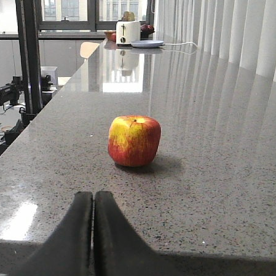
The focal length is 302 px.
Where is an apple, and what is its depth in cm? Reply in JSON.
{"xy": [133, 141], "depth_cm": 38.6}
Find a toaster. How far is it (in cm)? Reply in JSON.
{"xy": [128, 32], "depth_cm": 221.9}
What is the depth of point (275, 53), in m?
1.030
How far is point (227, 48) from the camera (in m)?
1.467
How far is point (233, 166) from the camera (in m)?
0.422
